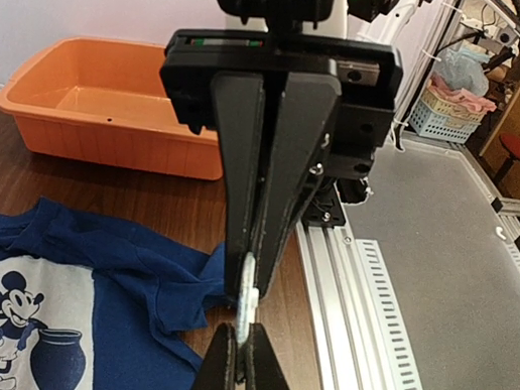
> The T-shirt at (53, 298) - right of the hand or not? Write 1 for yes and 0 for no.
0
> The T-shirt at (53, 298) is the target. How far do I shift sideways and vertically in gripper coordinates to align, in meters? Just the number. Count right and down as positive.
[-0.199, 0.174]
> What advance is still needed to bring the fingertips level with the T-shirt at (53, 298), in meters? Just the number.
0.156
